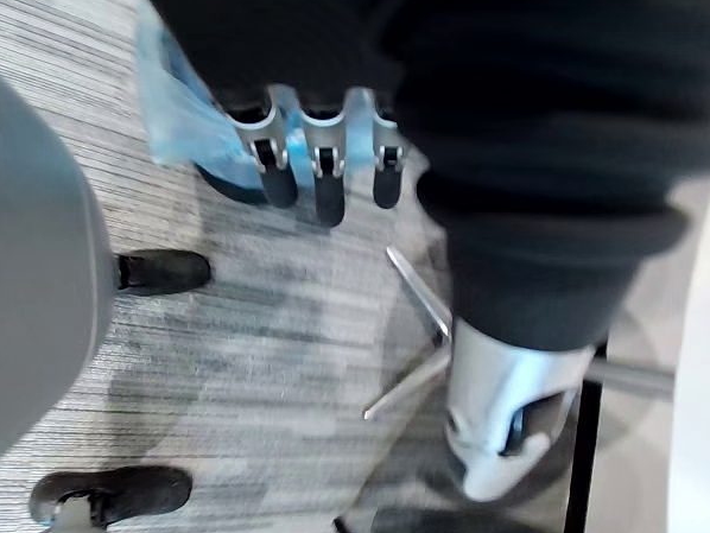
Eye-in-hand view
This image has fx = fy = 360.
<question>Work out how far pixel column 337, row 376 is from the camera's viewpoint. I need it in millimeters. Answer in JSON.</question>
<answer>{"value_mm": 639}</answer>
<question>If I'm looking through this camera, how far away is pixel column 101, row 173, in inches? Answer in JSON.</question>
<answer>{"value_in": 20.1}</answer>
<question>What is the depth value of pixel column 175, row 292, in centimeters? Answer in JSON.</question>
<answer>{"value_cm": 53.7}</answer>
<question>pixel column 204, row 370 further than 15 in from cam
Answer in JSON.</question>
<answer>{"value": true}</answer>
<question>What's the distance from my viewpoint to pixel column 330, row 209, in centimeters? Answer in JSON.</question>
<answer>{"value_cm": 17.0}</answer>
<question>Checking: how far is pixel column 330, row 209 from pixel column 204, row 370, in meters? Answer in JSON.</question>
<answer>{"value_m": 0.484}</answer>
